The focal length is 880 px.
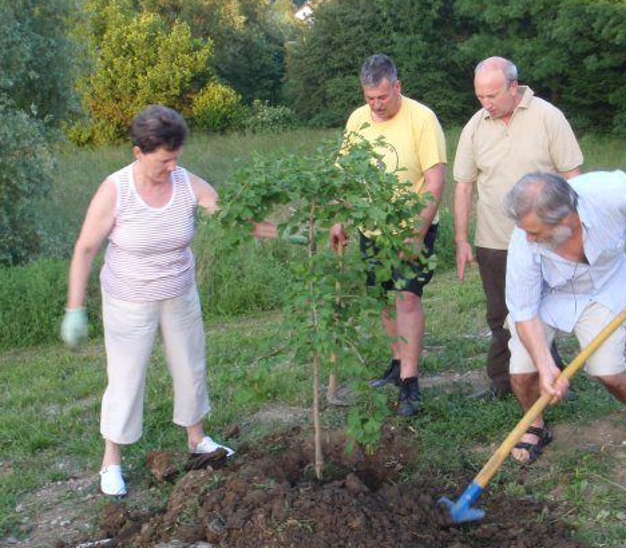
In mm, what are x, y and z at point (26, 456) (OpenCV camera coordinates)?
(-1574, 1004, 4881)

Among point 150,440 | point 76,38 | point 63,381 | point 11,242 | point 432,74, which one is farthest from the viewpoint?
point 432,74

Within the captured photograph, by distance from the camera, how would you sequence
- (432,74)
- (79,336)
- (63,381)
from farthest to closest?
1. (432,74)
2. (63,381)
3. (79,336)

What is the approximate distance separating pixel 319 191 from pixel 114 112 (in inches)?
1054

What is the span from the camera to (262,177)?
3555mm

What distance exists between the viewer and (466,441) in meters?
4.42

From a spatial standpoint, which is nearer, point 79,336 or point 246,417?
point 79,336

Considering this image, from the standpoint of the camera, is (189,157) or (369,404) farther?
(189,157)

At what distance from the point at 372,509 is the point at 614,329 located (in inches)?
50.1

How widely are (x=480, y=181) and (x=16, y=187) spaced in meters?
8.20

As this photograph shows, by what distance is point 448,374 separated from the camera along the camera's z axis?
549cm

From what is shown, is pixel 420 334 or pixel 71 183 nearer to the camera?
pixel 420 334

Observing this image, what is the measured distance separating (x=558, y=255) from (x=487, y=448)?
1.14 m

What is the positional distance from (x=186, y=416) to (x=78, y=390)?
1.93 metres

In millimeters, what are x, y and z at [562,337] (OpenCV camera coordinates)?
(1674, 426, 5837)

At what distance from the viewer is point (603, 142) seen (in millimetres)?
23993

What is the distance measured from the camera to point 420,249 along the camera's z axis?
3993 mm

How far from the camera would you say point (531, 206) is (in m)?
3.42

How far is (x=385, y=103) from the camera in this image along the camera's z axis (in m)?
4.49

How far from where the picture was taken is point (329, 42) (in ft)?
104

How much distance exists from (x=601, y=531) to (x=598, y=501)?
0.24m

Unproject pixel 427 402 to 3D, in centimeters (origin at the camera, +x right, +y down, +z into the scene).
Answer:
(64, 72, 487)

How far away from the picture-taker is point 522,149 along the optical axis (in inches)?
173
